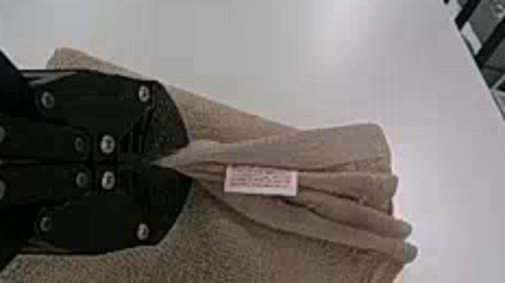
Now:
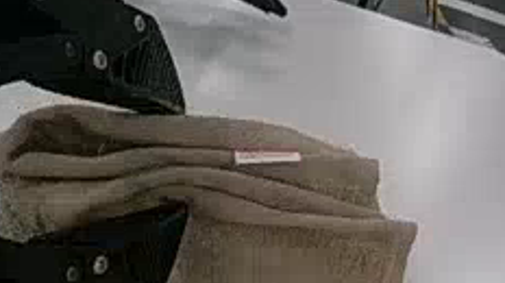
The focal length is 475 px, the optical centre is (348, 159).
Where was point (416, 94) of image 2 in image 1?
out of view
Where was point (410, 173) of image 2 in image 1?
[271, 9]
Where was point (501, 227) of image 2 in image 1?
[350, 60]
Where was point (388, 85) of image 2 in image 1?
out of view
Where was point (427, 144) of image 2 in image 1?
out of view
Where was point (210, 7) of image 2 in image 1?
out of view
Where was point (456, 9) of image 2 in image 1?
out of view
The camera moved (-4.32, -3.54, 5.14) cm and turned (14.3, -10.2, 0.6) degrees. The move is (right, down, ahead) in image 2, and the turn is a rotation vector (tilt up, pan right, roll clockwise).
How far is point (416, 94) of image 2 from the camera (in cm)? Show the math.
Match in image 1: out of view, so can't triangulate
Estimated depth ≈ 53.6 cm
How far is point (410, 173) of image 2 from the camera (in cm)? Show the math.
Match in image 1: (271, 9)
Lens distortion: small
With the camera's turn undone = (271, 9) rotated by (-14.3, 10.2, -0.6) degrees = (357, 134)
Parallax in x = 357 − 410 = -53 px
Pixels from centre = 357 − 348 = 9 px
Depth = (focal length × move right − pixels from centre × move ahead) / parallax = (475 × (-4.32) − 9 × 5.14) / (-53) = (-2052 − 46.26) / (-53) = -2098.26 / (-53) = 39.6 cm
